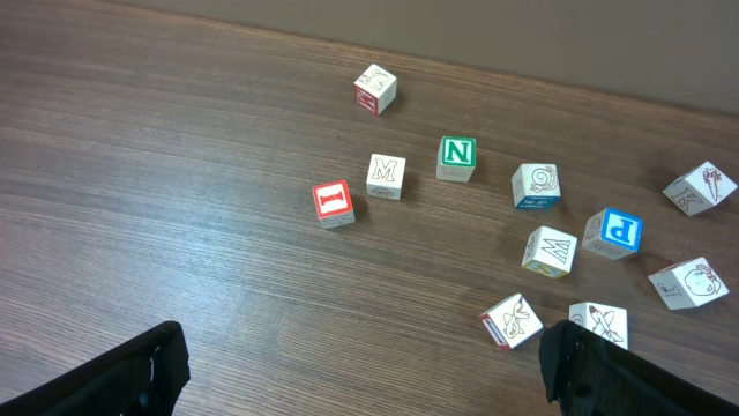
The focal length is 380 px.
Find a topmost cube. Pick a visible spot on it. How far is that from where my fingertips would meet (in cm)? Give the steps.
Where the fingertips would meet: at (367, 341), depth ≈ 9.5 cm
Topmost cube: at (375, 86), depth ≈ 35.9 cm
Forward = object depth - fingertip depth = 35.9 - 9.5 = 26.4 cm
Right of the fingertips ≈ 0.5 cm
Down from the fingertips ≈ -15.1 cm
Straight-line distance = √(forward² + right² + down²) = √(26.4² + 0.5² + (-15.1)²) = 30.4 cm
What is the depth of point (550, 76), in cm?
38.8
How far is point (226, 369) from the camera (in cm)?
30.1
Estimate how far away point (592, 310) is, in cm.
27.9
